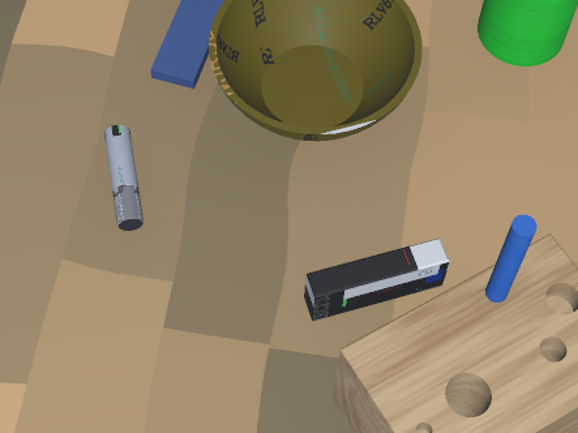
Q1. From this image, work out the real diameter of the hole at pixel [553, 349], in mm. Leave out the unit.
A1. 9

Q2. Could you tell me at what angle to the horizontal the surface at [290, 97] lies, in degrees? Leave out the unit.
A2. 0

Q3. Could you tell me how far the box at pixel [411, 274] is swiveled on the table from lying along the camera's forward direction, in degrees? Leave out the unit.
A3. 70

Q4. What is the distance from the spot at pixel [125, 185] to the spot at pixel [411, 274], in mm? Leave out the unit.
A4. 117

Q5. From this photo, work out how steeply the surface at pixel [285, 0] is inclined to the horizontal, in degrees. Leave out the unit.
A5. 60

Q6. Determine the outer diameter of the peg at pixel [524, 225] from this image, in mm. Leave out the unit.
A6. 8

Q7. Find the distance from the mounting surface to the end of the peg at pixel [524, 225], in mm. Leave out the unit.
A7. 50

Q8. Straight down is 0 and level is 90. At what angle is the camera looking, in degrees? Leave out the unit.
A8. 28

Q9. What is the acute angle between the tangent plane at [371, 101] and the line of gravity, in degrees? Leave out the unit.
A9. 38

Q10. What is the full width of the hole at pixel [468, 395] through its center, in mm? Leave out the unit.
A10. 15

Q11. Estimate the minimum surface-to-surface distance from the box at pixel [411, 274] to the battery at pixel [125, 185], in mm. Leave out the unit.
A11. 69

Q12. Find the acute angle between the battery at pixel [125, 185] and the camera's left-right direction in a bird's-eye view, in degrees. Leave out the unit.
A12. 79

